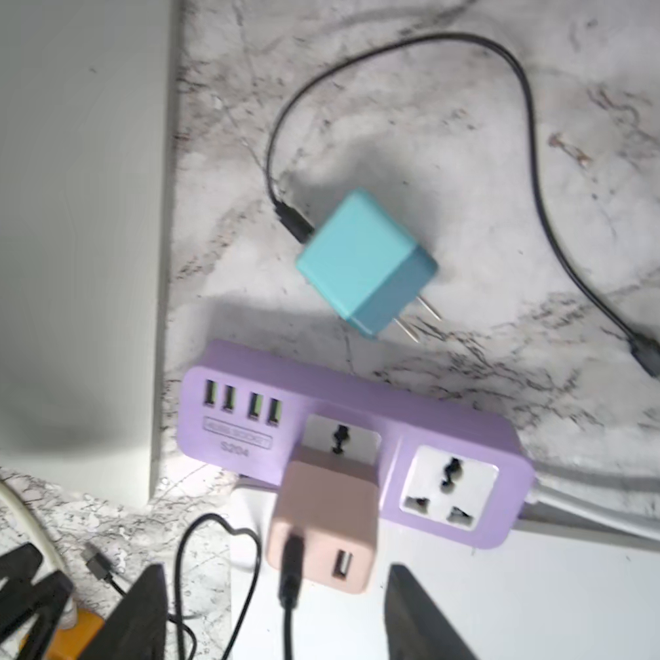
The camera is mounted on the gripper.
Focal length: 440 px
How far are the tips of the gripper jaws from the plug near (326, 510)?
3.1 inches
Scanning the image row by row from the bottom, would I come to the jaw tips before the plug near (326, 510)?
Yes
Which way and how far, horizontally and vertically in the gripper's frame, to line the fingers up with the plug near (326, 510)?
0.7 inches to the right; 1.7 inches down
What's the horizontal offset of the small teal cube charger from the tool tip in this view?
1.3 inches to the right
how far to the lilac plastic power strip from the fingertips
4.6 inches
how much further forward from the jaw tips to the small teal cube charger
4.3 inches
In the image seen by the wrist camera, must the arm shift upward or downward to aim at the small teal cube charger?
Up
